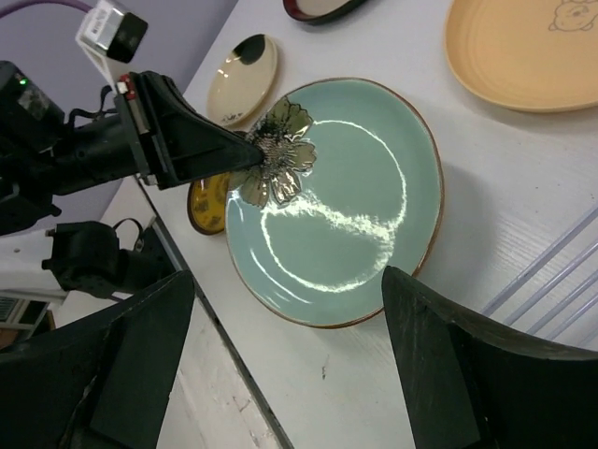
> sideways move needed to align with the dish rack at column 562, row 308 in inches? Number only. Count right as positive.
7.0
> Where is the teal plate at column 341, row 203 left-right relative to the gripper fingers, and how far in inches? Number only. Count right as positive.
1.5
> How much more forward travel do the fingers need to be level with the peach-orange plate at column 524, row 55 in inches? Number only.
8.6
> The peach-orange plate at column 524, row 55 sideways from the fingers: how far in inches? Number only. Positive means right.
7.5
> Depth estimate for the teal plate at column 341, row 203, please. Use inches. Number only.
11.6
